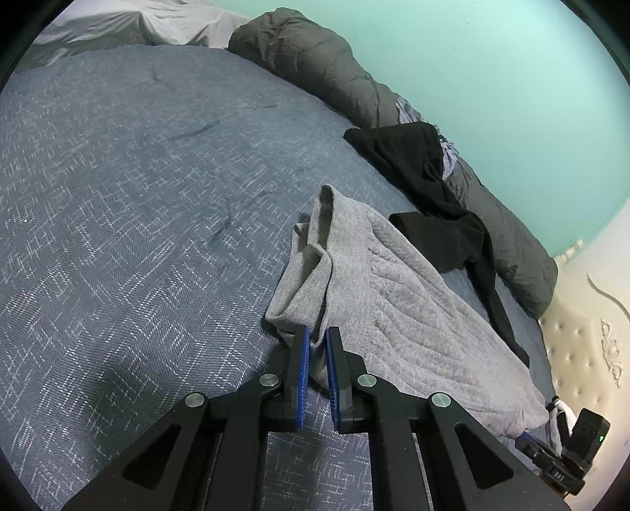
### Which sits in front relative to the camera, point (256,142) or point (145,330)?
point (145,330)

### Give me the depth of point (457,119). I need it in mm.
751

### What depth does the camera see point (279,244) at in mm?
202

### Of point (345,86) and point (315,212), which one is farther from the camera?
point (345,86)

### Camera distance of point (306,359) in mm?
94

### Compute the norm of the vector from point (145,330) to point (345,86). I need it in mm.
759

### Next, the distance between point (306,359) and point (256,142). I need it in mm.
285

